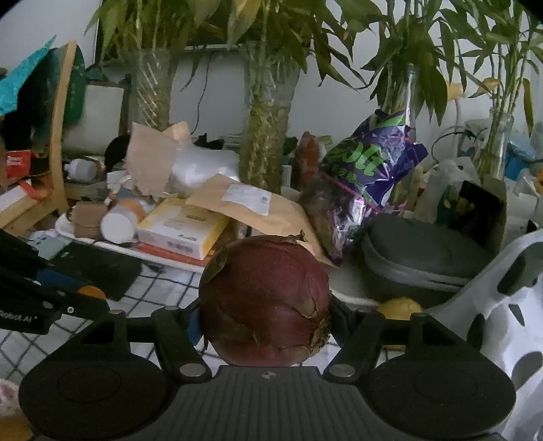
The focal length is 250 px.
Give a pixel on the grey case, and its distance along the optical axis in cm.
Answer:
(421, 254), 25.5 cm

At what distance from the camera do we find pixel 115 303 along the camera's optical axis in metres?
0.249

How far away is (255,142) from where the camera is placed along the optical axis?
15.28 inches

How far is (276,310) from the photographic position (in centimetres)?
9.6

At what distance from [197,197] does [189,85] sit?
2.621 ft

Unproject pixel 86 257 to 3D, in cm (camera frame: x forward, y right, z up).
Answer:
(28.8, -25.5, -3.0)

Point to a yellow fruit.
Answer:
(400,305)

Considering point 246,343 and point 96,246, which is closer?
point 246,343

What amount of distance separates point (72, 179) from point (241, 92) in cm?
69.1

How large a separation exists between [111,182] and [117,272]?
24.5 centimetres

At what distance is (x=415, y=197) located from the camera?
0.500m

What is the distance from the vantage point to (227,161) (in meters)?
0.434

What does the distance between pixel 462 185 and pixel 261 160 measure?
33.9cm

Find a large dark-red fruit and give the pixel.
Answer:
(266,302)

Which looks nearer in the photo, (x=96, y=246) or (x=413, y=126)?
(x=96, y=246)

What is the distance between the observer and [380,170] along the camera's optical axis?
297 mm

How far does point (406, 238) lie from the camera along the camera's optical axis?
11.24 inches

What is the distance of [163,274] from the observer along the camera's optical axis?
300 mm

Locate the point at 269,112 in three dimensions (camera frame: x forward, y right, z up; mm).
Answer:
(356, 0, 188)

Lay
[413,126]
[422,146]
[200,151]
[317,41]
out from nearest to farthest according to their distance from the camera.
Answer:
[422,146]
[317,41]
[413,126]
[200,151]
